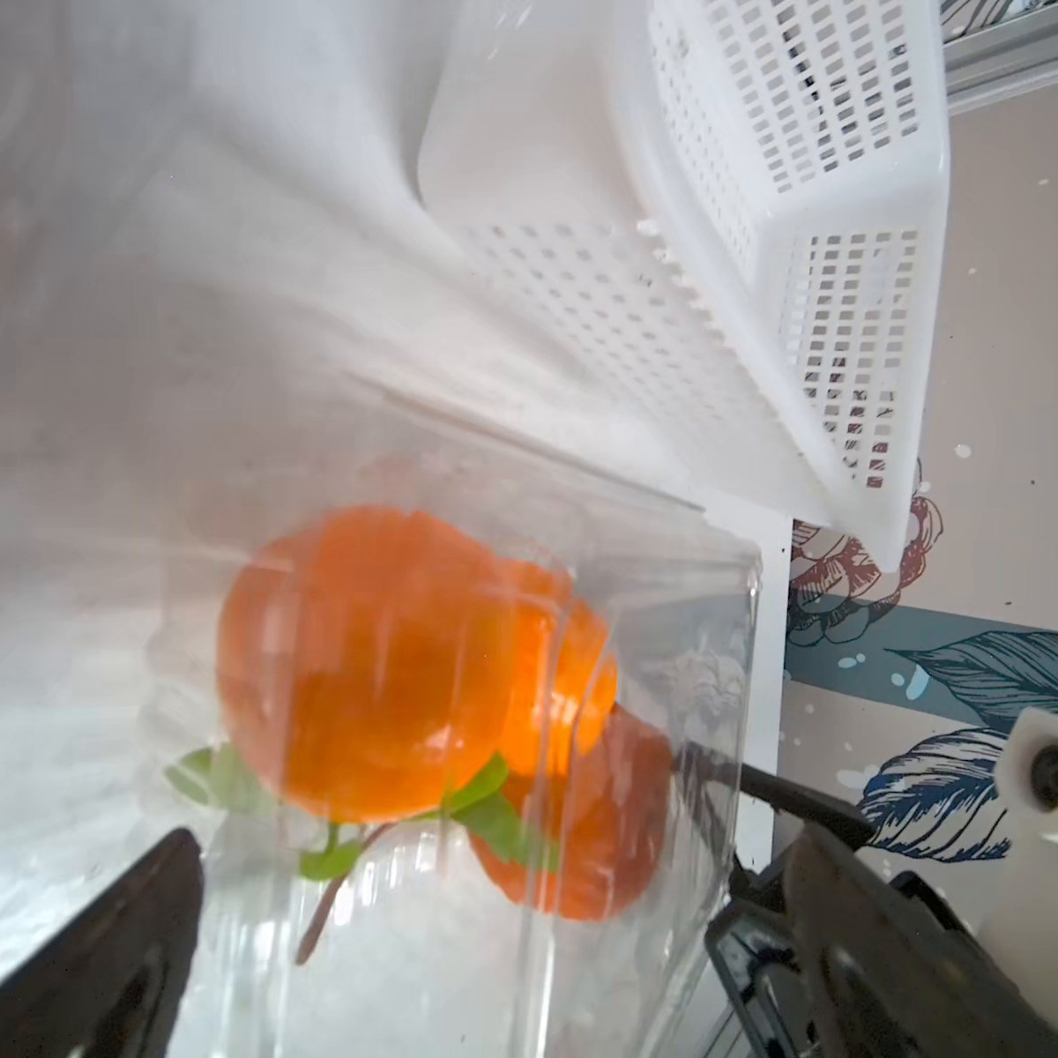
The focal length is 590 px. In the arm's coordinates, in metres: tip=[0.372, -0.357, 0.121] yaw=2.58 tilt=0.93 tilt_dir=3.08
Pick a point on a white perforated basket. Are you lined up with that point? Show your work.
White perforated basket: pixel (586, 160)
Going straight down, the gripper lands at: (209, 700)
Gap right in the image ≈ 0.049 m
Gap up in the image ≈ 0.123 m
Image right, in the arm's axes = (cos(yaw), sin(yaw)) = (cos(2.58), sin(2.58)) = (-0.846, 0.533)
Image up, in the arm's axes = (-sin(yaw), cos(yaw)) = (-0.533, -0.846)
Move = gap right × image right + gap up × image up = 0.049 × (-0.846, 0.533) + 0.123 × (-0.533, -0.846) = (-0.107, -0.078) m
Goal = tip + move = (0.372, -0.357) + (-0.107, -0.078) = (0.265, -0.435) m
Distance to move = √((-0.107)² + (-0.078)²) = 0.132 m
Lined up (within 0.02 m)? 0.132 ≥ 0.02, so no
